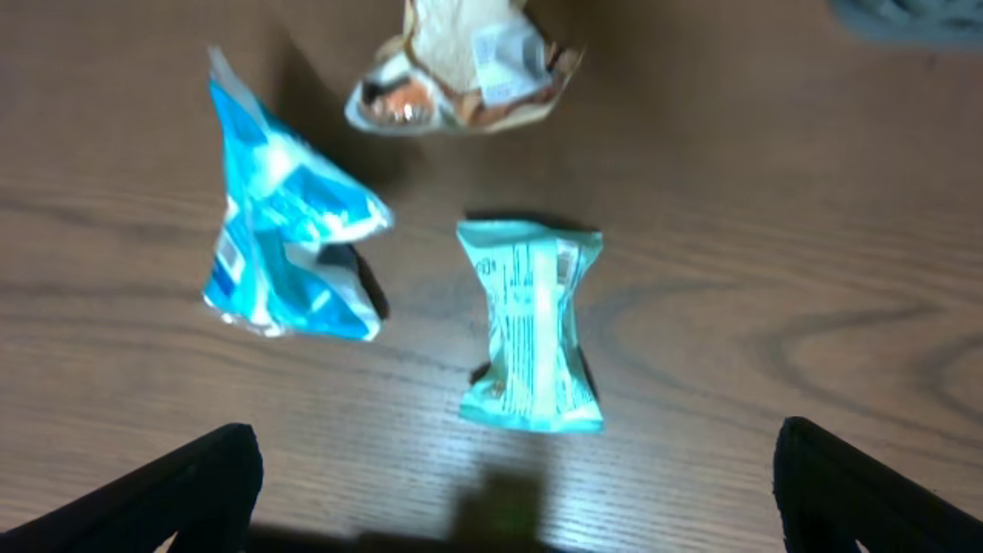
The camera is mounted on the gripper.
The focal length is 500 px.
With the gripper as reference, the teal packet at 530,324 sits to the right.
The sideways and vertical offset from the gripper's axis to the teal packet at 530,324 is 20 mm to the right and 73 mm down.
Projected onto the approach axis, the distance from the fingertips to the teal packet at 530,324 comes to 166 mm.
